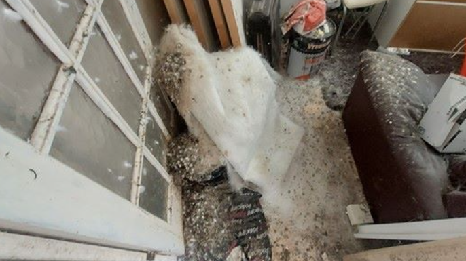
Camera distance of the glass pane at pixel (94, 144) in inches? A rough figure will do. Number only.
40
